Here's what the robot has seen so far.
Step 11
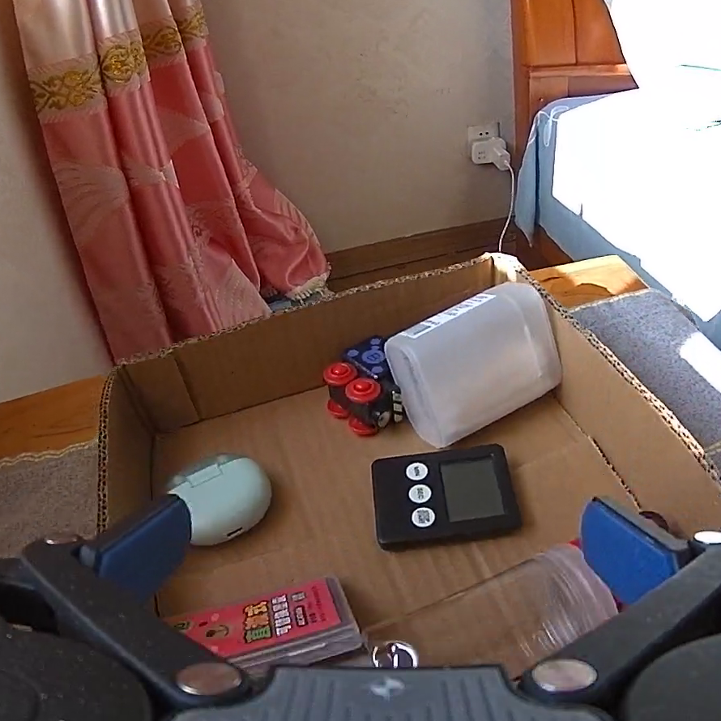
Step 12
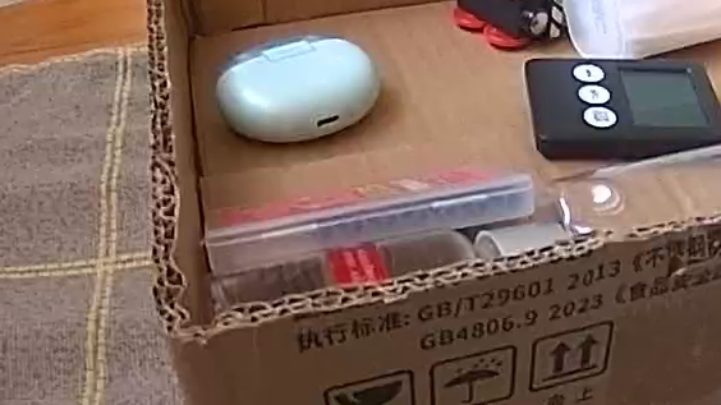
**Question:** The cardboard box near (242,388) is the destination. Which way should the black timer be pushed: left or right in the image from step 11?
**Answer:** left

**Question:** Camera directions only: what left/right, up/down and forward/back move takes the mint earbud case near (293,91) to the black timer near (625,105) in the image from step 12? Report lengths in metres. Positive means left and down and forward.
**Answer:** (-0.117, +0.004, +0.005)

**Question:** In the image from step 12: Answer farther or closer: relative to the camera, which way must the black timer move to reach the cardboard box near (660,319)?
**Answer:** closer

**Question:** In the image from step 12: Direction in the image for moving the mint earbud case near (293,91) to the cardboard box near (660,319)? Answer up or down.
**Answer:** down

